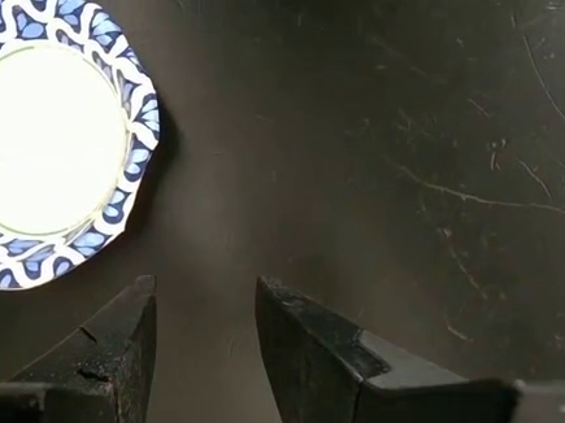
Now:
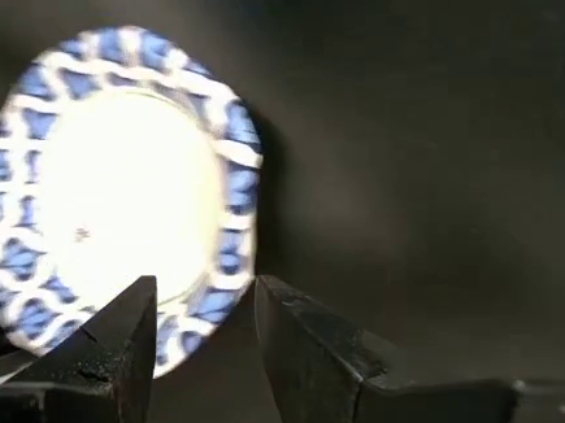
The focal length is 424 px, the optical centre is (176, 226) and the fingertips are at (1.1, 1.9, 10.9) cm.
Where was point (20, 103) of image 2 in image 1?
out of view
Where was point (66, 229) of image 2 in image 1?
out of view
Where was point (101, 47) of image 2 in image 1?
[59, 5]
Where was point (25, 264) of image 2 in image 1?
out of view
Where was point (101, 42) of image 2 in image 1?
[61, 2]
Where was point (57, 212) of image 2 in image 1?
out of view
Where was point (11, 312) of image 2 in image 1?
out of view
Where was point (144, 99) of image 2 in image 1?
[82, 63]
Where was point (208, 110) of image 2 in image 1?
[132, 95]
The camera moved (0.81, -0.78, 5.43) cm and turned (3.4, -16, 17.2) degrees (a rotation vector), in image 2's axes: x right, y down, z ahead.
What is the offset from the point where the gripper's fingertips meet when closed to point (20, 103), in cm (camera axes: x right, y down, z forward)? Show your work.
In image 1: out of view, so can't triangulate
Depth ~ 25.4 cm
Right of the camera = (x - centre x) * depth / focal length = (20 - 176) * 25.4 / 424 = -9.3 cm
Down from the camera = (y - centre y) * depth / focal length = (103 - 226) * 25.4 / 424 = -7.4 cm
Offset = (right, down, depth) - fingertips = (-9.3, -7.4, 25.4) - (1.1, 1.9, 10.9) = (-10.4, -9.3, 14.5) cm
Between the fingers? no
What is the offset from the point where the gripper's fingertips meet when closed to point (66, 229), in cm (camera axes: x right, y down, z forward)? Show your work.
In image 1: out of view, so can't triangulate
Depth ~ 28.0 cm
Right of the camera = (x - centre x) * depth / focal length = (66 - 176) * 28.0 / 424 = -7.3 cm
Down from the camera = (y - centre y) * depth / focal length = (229 - 226) * 28.0 / 424 = 0.2 cm
Offset = (right, down, depth) - fingertips = (-7.3, 0.2, 28.0) - (1.1, 1.9, 10.9) = (-8.4, -1.7, 17.1) cm
Between the fingers? no
